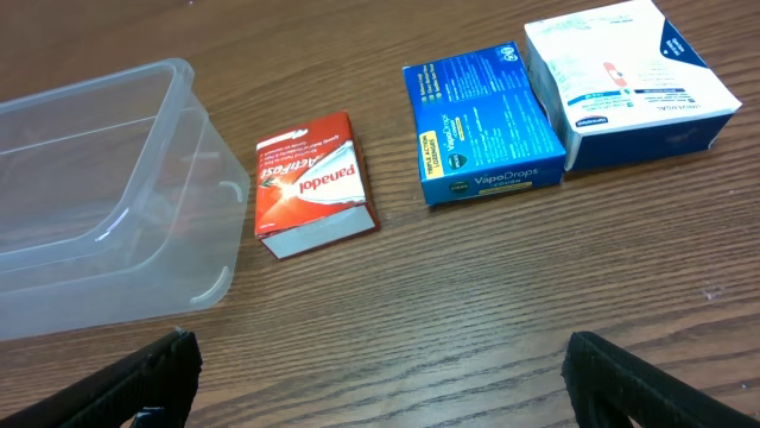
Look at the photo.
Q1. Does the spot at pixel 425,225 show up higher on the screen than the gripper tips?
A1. yes

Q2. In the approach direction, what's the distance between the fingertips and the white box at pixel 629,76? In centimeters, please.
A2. approx. 15.6cm

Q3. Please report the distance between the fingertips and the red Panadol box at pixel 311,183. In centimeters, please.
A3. approx. 16.0cm

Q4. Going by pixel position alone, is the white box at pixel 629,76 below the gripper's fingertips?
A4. no

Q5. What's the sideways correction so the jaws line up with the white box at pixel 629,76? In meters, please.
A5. right by 0.141m

